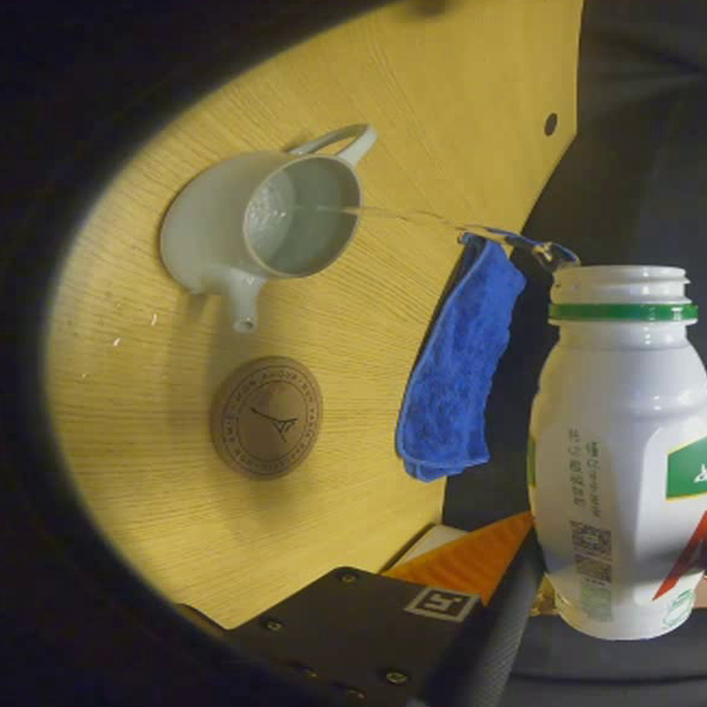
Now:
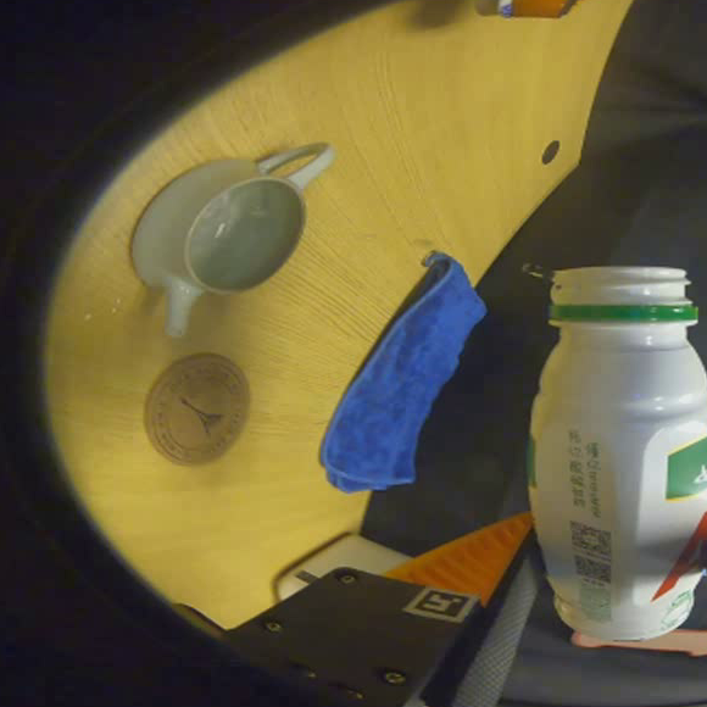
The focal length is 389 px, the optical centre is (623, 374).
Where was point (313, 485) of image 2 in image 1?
[394, 479]
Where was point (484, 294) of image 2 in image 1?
[520, 265]
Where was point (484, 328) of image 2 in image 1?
[526, 299]
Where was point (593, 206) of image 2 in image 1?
[609, 169]
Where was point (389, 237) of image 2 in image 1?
[424, 219]
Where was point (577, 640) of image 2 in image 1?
hidden
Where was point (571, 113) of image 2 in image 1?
[560, 86]
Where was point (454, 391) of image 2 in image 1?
[508, 367]
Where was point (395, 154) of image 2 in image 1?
[416, 138]
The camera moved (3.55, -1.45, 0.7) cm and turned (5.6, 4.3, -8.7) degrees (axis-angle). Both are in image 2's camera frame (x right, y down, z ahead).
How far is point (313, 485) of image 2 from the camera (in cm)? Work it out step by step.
Same point in image 1: (394, 479)
Lens distortion: too large to triangulate
Estimated depth: about 28.4 cm
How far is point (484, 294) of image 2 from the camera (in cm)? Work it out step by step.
Same point in image 1: (520, 265)
Lens distortion: too large to triangulate
Estimated depth: about 53.0 cm
